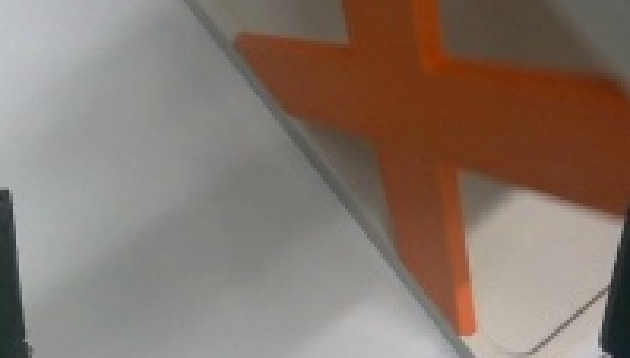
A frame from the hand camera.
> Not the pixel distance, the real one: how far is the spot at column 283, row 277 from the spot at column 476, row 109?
121 mm
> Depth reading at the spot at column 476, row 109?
172 mm
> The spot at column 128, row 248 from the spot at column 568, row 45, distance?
203 mm
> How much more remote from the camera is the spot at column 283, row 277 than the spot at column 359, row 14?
79 mm
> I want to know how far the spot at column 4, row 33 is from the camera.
277 mm
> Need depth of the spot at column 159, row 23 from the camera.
289 mm
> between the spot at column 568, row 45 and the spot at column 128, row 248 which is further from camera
The spot at column 568, row 45
